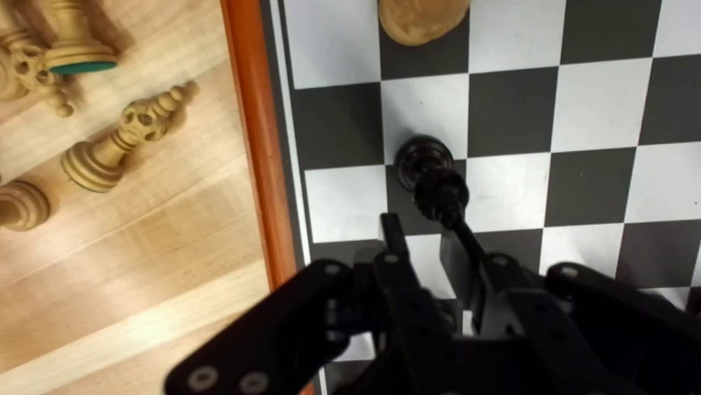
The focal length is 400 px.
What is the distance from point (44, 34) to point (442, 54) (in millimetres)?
193

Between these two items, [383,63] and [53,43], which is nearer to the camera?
[383,63]

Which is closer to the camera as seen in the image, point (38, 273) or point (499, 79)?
point (499, 79)

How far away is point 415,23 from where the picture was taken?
0.121 meters

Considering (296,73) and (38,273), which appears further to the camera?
(38,273)

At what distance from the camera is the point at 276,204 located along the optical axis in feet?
0.702

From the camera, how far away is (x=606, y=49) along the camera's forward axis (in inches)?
6.76

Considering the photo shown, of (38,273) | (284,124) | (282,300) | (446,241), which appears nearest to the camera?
(282,300)

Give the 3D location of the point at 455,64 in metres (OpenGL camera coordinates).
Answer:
(0.046, 0.058, -0.176)

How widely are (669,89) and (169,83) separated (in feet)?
0.770

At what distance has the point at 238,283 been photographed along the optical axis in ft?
0.800

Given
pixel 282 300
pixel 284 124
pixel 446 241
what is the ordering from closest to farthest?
pixel 282 300, pixel 446 241, pixel 284 124

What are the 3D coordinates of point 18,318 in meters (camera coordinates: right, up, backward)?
(-0.215, -0.078, -0.261)

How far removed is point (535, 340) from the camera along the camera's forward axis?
86mm

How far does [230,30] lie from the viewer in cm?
18.2

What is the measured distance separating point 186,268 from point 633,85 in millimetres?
250

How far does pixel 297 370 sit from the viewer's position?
0.099 metres

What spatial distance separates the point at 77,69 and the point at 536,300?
0.214 meters

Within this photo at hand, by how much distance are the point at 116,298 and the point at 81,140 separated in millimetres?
100

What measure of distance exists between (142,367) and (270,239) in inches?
5.54

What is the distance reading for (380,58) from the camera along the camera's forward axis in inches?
6.95

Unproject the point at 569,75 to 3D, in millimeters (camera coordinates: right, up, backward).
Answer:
(96, 54, -176)

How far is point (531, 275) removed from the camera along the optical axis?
13.2 cm
